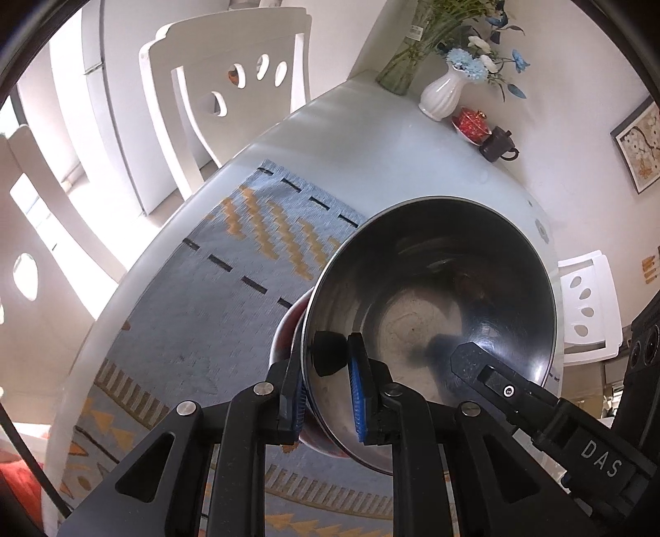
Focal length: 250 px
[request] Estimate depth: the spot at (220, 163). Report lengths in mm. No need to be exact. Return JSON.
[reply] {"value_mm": 335}
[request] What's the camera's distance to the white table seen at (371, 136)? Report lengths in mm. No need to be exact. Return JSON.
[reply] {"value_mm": 376}
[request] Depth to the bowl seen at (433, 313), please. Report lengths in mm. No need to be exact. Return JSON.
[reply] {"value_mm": 136}
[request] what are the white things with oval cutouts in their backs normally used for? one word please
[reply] sitting
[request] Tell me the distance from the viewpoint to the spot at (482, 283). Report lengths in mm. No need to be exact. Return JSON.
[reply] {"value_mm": 119}
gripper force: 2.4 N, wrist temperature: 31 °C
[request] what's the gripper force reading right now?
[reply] the gripper force is 2.4 N.
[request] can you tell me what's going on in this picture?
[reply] a black gripper is at the rim of a shiny metal bowl on a white table with a patterned blue-grey cloth, with white chairs around it and flowers at the far end.
